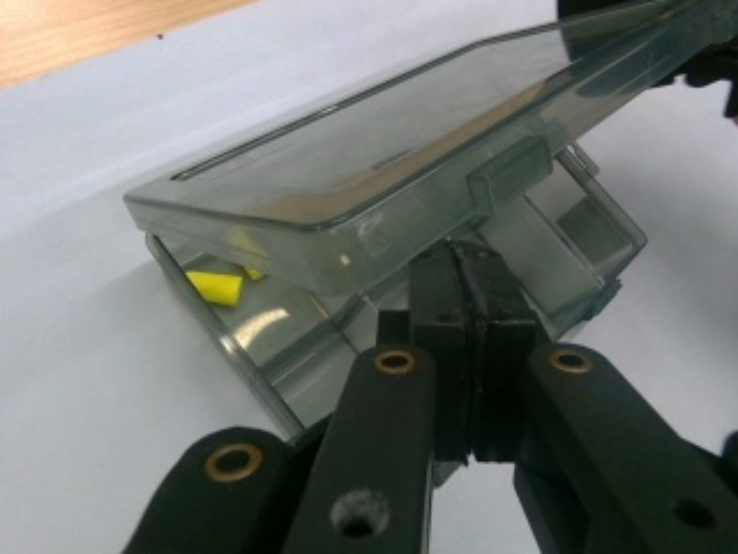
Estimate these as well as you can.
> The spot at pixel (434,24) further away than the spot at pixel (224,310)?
yes
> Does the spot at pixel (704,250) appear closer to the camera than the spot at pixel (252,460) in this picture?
no
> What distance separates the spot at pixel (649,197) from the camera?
32.4 centimeters
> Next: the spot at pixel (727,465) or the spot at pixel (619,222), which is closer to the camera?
the spot at pixel (727,465)
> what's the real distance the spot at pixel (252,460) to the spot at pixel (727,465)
5.7 centimeters
